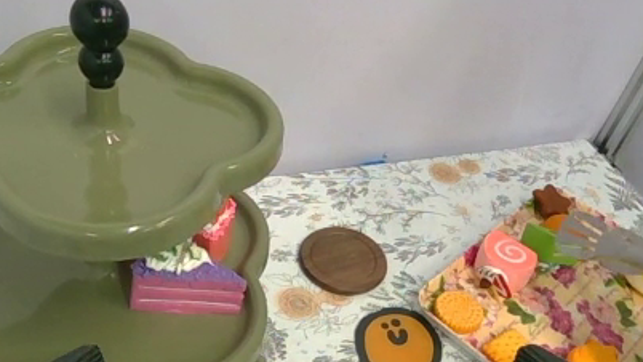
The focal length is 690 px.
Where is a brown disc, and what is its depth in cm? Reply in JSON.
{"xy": [344, 263], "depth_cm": 69.3}
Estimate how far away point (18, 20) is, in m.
0.54
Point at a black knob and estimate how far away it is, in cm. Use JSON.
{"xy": [99, 18], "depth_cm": 33.8}
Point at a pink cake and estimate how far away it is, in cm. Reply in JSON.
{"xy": [202, 290], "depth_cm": 43.7}
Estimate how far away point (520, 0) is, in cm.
73.5
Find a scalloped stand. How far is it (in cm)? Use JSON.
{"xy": [90, 162], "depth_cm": 36.5}
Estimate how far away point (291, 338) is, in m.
0.62
